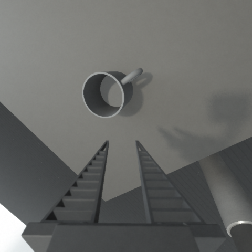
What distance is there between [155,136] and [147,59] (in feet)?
0.56

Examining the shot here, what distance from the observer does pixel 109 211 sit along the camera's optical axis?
1.81m

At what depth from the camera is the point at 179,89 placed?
252 millimetres

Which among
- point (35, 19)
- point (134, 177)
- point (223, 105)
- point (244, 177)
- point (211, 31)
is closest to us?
point (211, 31)

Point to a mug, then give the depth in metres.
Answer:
[108, 92], 0.286 metres

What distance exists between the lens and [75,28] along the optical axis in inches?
9.97

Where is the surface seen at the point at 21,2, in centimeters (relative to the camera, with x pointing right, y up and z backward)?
(-22.8, 26.9, -25.9)

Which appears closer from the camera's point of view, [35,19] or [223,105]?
[223,105]

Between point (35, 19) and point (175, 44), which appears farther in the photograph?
point (35, 19)

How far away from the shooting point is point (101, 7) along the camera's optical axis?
0.23 metres

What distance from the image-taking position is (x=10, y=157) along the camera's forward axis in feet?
6.40

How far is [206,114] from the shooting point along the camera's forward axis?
10.17 inches

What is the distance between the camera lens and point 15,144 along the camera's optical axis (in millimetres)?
1763

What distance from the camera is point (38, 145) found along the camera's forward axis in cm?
163.2

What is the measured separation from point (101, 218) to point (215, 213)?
61.45 inches

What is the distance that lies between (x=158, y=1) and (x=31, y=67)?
32.7 centimetres

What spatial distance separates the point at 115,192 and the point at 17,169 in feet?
8.15

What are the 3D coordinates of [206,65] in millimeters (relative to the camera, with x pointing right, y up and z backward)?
(143, 107, -226)
